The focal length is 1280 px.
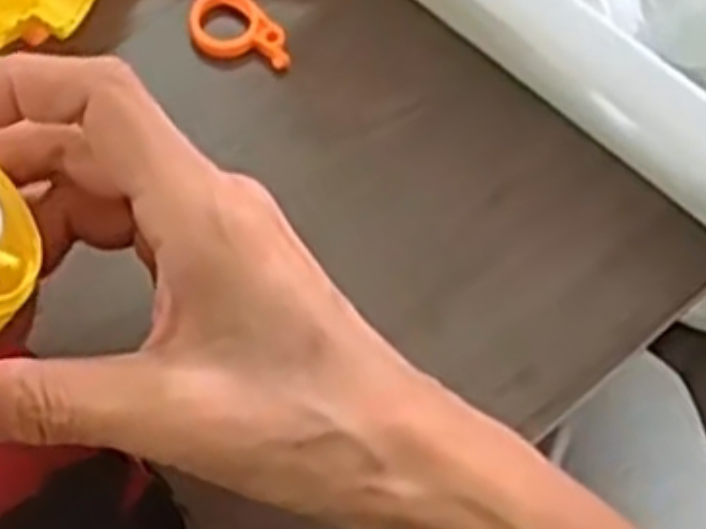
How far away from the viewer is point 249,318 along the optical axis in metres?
0.286

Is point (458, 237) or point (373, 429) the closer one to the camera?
point (373, 429)

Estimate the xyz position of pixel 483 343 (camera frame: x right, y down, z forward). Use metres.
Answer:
(0.041, 0.025, 0.411)

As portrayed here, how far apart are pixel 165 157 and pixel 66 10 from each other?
139 mm

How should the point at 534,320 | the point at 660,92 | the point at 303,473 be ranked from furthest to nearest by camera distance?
the point at 534,320 → the point at 660,92 → the point at 303,473

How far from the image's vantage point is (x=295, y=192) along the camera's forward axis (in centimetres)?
43.0

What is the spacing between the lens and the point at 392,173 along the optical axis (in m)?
0.427

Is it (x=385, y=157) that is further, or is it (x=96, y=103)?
(x=385, y=157)

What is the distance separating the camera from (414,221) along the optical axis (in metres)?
0.421

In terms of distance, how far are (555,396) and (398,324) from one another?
53 mm

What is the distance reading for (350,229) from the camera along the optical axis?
16.66 inches

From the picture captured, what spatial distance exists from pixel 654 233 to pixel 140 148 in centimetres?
19.3

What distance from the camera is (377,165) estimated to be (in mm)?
429

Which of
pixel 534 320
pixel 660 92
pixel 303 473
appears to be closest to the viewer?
pixel 303 473

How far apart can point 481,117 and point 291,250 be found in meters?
0.151

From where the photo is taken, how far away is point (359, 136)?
433mm

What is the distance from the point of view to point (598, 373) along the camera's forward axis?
1.348ft

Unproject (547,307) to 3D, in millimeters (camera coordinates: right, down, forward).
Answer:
(60, 14, 412)

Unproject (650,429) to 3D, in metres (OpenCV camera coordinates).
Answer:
(0.126, 0.071, 0.568)

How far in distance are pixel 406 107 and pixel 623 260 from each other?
8.6 cm

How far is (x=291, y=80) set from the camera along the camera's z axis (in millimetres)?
439
